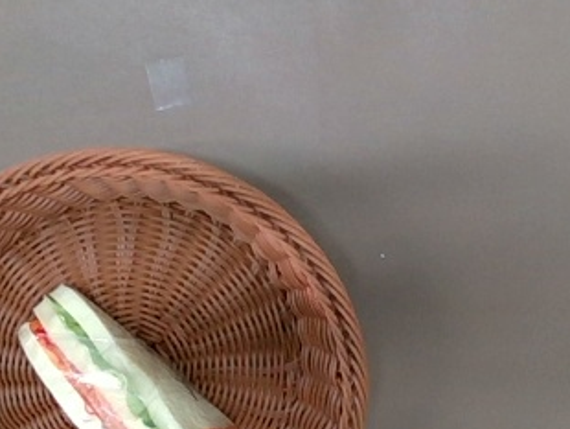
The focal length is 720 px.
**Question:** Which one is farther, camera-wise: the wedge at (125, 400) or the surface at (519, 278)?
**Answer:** The surface at (519, 278)

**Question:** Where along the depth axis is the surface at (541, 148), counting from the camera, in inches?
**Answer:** 18.5 in

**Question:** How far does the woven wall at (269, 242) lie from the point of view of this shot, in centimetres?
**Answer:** 42.2 cm

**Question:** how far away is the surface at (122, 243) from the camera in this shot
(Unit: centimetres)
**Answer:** 45.5 cm

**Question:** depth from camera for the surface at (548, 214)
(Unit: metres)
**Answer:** 0.477 m

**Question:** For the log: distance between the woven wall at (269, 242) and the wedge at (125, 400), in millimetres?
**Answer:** 122 mm

